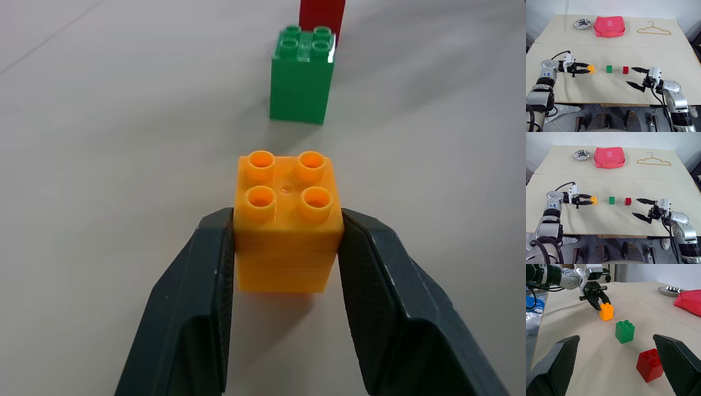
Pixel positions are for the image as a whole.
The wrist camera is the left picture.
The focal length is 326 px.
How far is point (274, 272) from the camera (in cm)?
10.6
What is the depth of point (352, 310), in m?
0.08
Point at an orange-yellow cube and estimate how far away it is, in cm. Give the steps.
Position in the image: (289, 223)
Edges: (234, 222), (343, 222)
Size in the image = 343 - 234 = 109 px
Actual size ≈ 3.0 cm
Distance = focal length * actual size / size in the image = 326 * 3.0 / 109 = 9.0 cm
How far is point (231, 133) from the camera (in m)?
0.19
